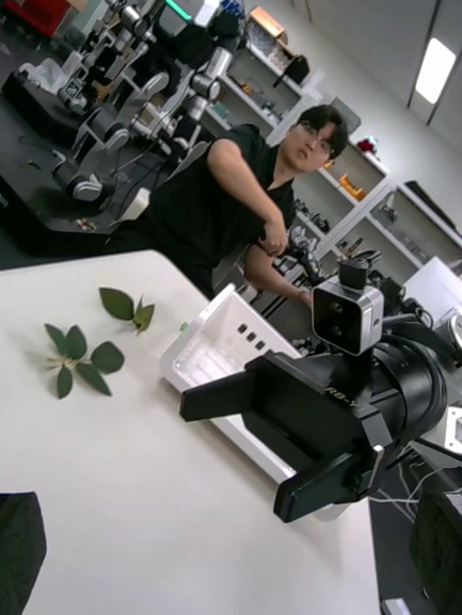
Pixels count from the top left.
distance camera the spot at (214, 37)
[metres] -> 1.920m, roughly.
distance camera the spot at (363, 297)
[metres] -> 0.257m, roughly.
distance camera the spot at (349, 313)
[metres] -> 0.261m, roughly.
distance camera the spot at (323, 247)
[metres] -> 5.519m, roughly.
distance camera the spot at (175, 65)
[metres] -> 2.024m, roughly.
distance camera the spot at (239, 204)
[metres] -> 1.384m, roughly.
